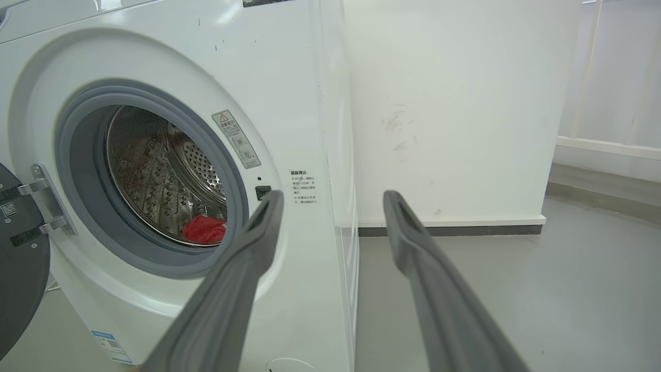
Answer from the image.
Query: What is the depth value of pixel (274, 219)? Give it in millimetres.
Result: 98 millimetres
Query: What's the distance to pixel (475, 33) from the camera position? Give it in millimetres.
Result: 749 millimetres
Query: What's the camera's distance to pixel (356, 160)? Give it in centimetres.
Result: 94.6 centimetres
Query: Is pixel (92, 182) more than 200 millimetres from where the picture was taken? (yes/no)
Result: Yes
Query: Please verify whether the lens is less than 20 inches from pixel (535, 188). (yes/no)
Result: No
